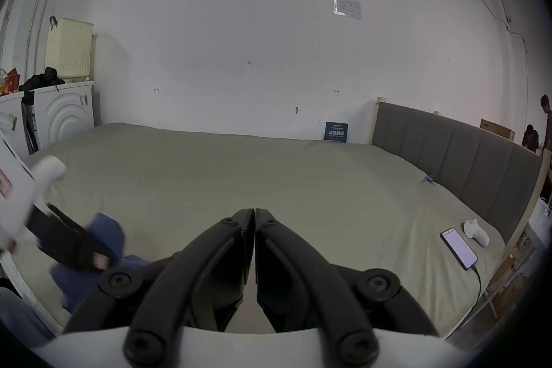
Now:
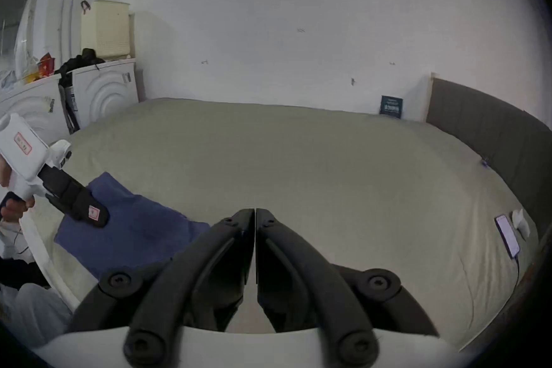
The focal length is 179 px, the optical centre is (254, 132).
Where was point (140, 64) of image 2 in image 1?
[98, 87]
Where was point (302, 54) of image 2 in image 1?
[247, 85]
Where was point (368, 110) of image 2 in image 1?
[312, 137]
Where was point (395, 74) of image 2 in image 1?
[339, 101]
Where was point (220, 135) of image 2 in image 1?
[161, 165]
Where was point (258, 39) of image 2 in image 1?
[206, 70]
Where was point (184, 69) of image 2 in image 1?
[137, 96]
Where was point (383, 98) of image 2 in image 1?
[328, 124]
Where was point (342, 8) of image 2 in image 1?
[289, 40]
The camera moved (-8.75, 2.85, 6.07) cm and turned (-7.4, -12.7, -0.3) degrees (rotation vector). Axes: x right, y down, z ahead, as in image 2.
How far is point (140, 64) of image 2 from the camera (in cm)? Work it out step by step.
Match in image 1: (98, 87)
Lens distortion: too large to triangulate
Depth ≈ 125.0 cm
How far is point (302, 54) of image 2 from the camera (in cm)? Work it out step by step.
Match in image 1: (247, 85)
Lens distortion: too large to triangulate
Depth ≈ 98.6 cm
